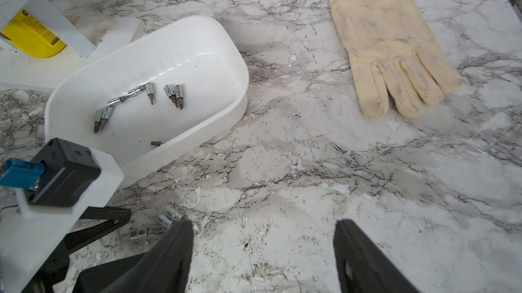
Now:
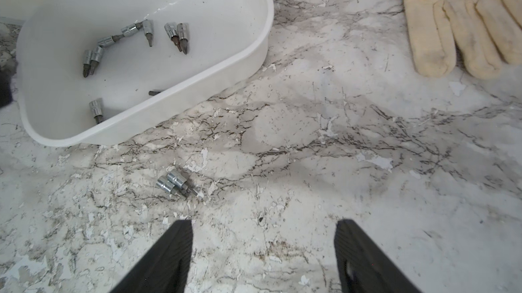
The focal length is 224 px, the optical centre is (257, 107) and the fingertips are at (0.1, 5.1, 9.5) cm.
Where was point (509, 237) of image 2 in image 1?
[442, 242]
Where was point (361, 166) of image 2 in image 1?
[325, 193]
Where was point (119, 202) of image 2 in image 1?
[123, 240]
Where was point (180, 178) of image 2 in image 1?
[178, 215]
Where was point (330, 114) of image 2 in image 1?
[299, 152]
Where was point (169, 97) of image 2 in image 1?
[171, 146]
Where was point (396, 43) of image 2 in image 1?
[346, 92]
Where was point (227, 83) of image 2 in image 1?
[216, 131]
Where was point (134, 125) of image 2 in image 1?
[140, 171]
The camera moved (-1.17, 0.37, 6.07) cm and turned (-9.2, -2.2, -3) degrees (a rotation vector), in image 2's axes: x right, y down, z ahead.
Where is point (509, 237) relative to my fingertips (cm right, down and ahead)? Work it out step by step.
Same point in image 1: (442, 242)
Lens distortion: small
Corrected for the turn = (442, 242) rotated by (9.2, 2.2, 3) degrees = (435, 209)
Parallax in x = 435 - 509 = -74 px
Pixels from centre = 435 - 257 = 178 px
Depth = (focal length * move right - pixels from centre * move ahead) / parallax = (224 * (-1.17) - 178 * 6.07) / (-74) = (-262.08 - 1080.46) / (-74) = -1342.54 / (-74) = 18.1 cm
Right of the camera: about 20.5 cm
Down from the camera: about 9.9 cm
Offset = (right, down, depth) - fingertips = (20.5, 9.9, 18.1) - (0.1, 5.1, 9.5) = (20.4, 4.8, 8.6) cm
Is that point where the fingertips would close? no
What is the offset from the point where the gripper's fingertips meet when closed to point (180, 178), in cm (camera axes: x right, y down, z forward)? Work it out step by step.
Same point in image 1: (178, 215)
Lens distortion: small, but non-square pixels can throw off triangulation
Depth: about 22.3 cm
Right of the camera: about -7.6 cm
Down from the camera: about 6.6 cm
Offset = (right, down, depth) - fingertips = (-7.6, 6.6, 22.3) - (0.1, 5.1, 9.5) = (-7.7, 1.5, 12.8) cm
Is that point where the fingertips would close? no
